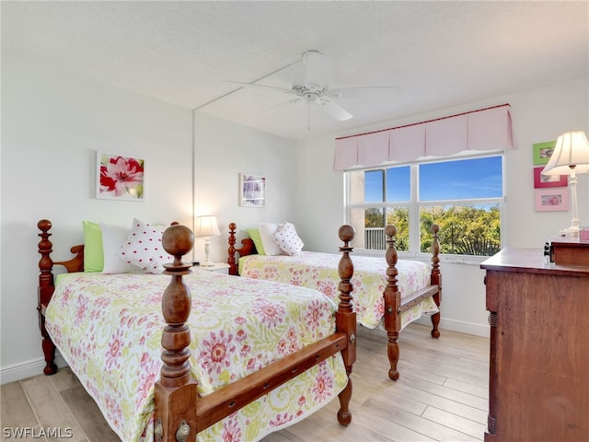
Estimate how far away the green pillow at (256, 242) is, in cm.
395.5
